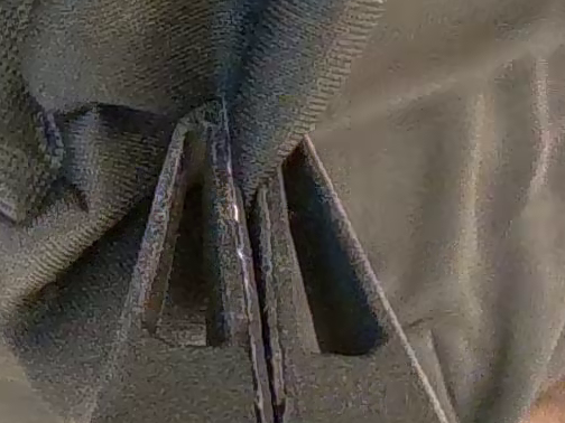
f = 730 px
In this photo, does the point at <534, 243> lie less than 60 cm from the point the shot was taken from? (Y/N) Y
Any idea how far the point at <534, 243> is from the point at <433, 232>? Around 7.0 cm
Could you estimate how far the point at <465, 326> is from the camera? Around 42.5 cm
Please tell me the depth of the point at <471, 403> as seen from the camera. Around 45.4 cm
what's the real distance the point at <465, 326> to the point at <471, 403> Around 5.7 cm
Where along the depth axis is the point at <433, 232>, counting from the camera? Around 38.6 cm
